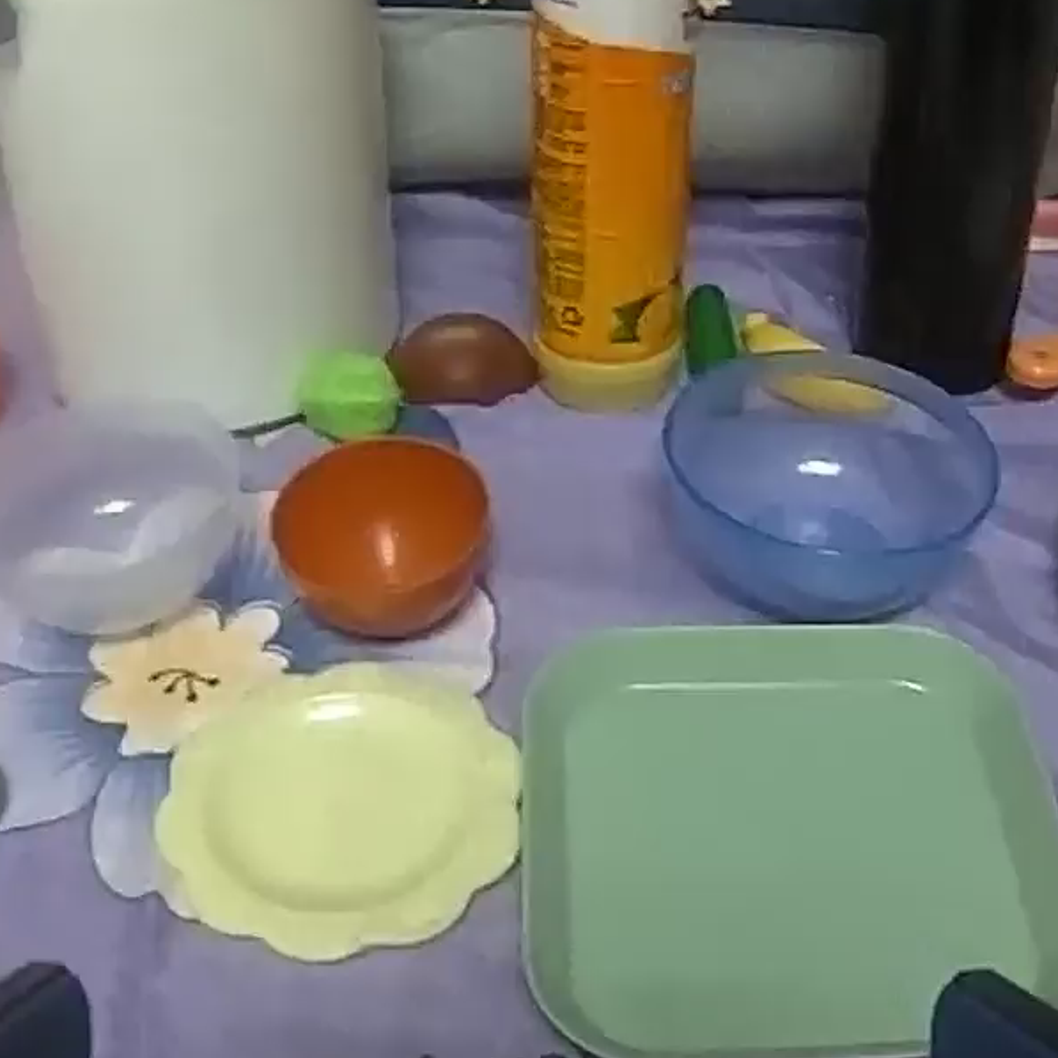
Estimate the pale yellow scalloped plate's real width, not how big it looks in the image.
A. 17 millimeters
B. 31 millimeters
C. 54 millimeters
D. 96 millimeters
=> D
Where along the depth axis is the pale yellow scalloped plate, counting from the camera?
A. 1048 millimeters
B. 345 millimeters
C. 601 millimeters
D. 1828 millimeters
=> B
